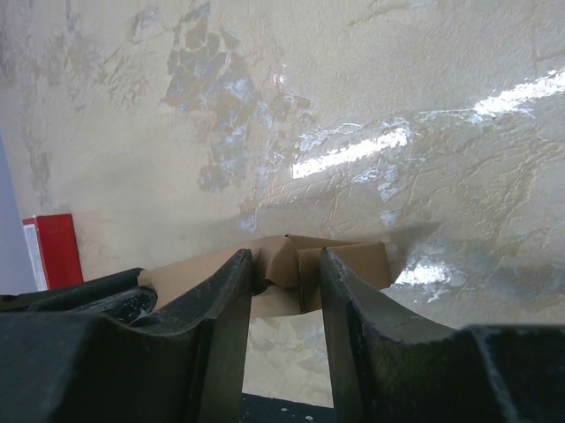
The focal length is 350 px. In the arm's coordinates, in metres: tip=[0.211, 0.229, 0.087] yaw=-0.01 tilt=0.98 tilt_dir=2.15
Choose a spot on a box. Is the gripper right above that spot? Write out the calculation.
Box: pixel (357, 263)
Going straight down, the gripper lands at: (286, 258)
Gap right in the image ≈ 0.013 m
Gap up in the image ≈ -0.008 m
Image right, in the arm's axes = (cos(yaw), sin(yaw)) = (cos(-0.01), sin(-0.01)) = (1.000, -0.010)
Image up, in the arm's axes = (-sin(yaw), cos(yaw)) = (0.010, 1.000)
Move = gap right × image right + gap up × image up = 0.013 × (1.000, -0.010) + (-0.008) × (0.010, 1.000) = (0.013, -0.008) m
Target = tip + move = (0.211, 0.229) + (0.013, -0.008) = (0.224, 0.221) m
Distance to move = √(0.013² + (-0.008)²) = 0.015 m
Lined up (within 0.02 m)? 0.015 < 0.02, so yes
